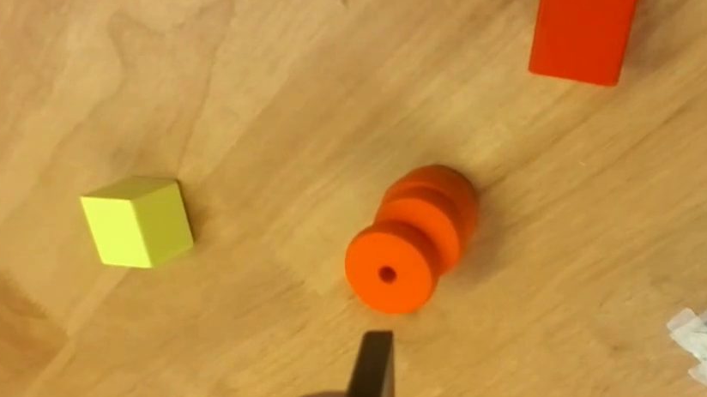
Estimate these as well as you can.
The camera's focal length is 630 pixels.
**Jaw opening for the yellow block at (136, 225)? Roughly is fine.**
About 4cm.

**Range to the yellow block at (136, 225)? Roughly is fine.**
About 28cm.

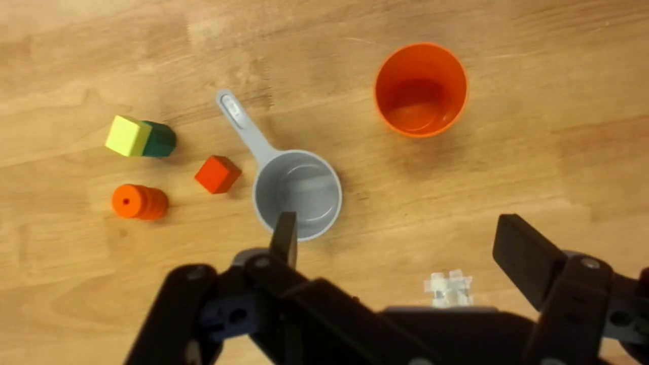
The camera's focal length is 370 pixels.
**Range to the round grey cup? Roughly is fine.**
About 40cm.

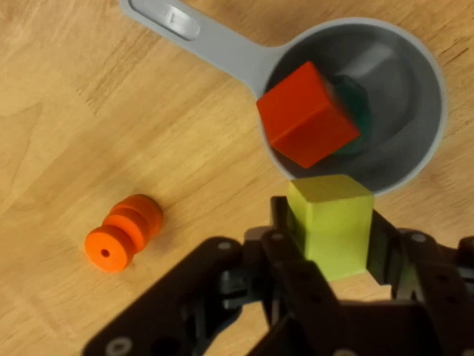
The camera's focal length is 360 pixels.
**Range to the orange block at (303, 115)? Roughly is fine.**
About 16cm.

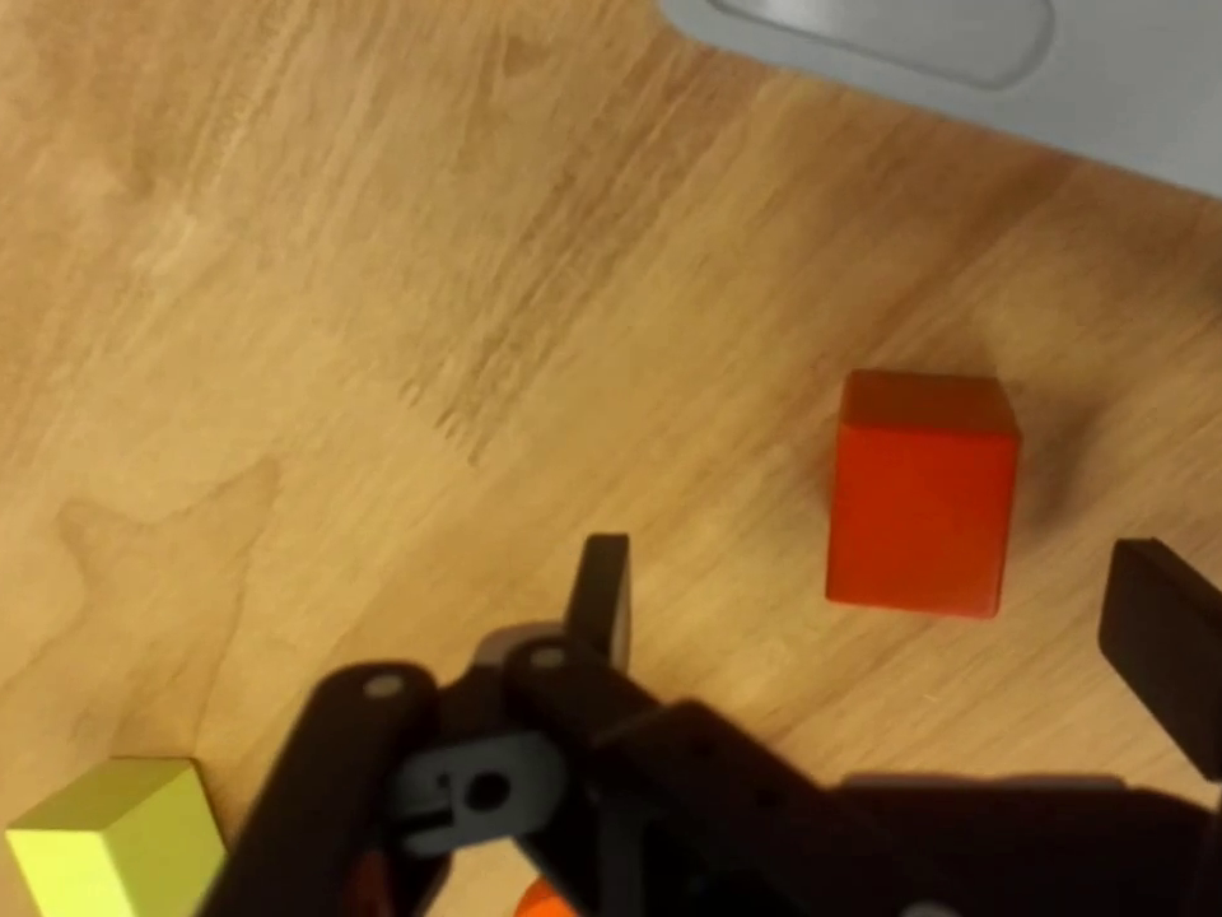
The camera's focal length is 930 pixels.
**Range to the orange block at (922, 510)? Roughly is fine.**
About 15cm.

